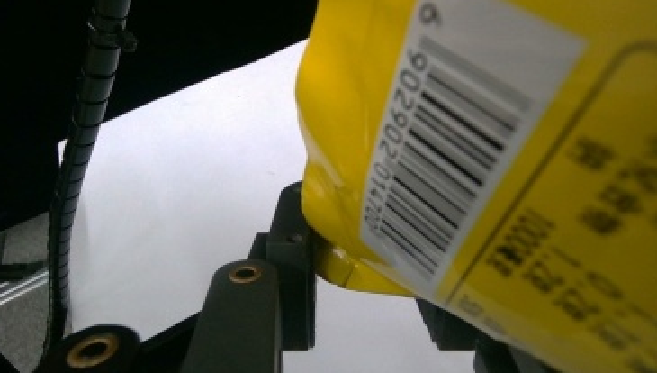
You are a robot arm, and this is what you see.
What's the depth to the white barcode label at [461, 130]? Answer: 4.5 cm.
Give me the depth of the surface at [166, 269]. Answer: 26.1 cm.
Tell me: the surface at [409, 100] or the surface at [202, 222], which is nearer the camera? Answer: The surface at [409, 100].
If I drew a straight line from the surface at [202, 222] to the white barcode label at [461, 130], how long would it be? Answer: 26.4 cm.
